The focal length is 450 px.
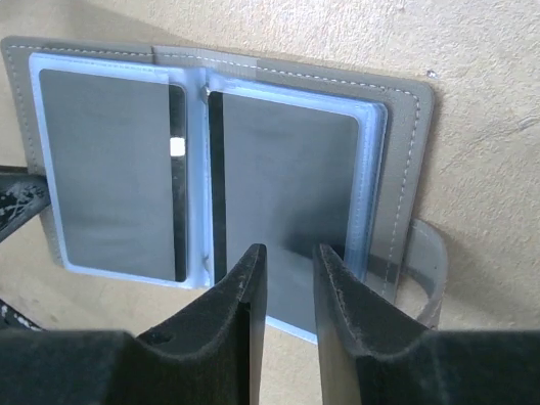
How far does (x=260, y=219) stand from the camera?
0.160m

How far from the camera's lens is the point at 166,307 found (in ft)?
0.753

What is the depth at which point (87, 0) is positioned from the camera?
0.184m

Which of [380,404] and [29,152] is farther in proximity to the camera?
[29,152]

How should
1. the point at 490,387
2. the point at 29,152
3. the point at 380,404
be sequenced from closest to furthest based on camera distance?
the point at 490,387 → the point at 380,404 → the point at 29,152

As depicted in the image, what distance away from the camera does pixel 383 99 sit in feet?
0.430

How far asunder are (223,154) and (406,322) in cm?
9.5

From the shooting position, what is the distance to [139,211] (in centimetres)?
17.8

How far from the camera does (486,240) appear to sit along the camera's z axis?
0.129m

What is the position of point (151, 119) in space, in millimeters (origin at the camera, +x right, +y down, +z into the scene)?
(-41, -29, 157)

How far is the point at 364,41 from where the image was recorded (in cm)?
12.9

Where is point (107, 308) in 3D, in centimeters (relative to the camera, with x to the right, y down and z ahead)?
(-9.3, 6.1, 26.1)

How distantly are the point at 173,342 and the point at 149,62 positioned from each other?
0.113 m

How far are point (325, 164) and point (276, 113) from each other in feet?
0.074

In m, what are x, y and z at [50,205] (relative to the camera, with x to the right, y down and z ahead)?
(-0.094, 0.001, 0.194)

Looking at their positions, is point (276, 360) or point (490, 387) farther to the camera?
point (276, 360)

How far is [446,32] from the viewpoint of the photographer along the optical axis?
0.381 feet

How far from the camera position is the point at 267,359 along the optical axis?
0.202 metres

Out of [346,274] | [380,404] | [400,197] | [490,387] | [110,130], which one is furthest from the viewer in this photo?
[110,130]

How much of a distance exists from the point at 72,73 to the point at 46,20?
2.49 inches

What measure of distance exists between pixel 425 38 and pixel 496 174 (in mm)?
43

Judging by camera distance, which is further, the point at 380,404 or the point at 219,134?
the point at 219,134

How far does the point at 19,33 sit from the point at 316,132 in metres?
0.164
